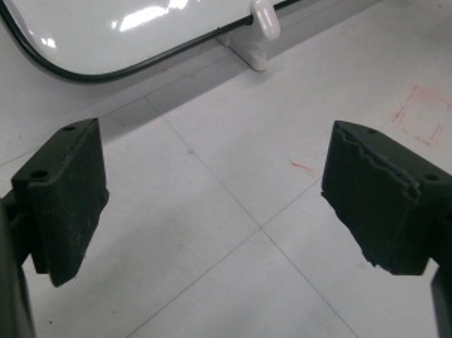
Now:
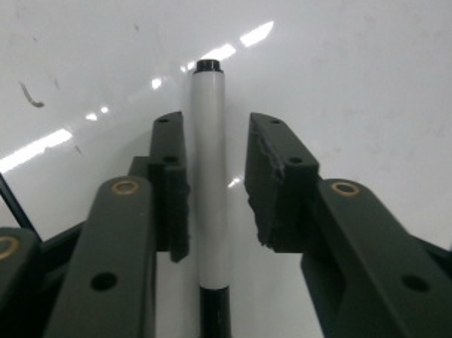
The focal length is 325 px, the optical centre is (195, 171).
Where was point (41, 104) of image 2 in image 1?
out of view
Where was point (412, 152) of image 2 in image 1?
out of view
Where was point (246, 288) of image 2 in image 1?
out of view
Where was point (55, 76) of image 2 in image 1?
out of view
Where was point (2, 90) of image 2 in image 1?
out of view
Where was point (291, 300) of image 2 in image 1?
out of view
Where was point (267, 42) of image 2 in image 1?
out of view
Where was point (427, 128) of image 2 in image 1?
out of view
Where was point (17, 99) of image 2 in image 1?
out of view
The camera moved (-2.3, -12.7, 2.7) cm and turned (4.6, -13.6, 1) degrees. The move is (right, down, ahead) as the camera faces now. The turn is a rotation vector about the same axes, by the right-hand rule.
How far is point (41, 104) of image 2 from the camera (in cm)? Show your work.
Same point in image 1: out of view, so can't triangulate
Depth: about 9.8 cm
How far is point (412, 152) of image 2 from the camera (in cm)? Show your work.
Same point in image 1: out of view, so can't triangulate
Depth: about 13.8 cm
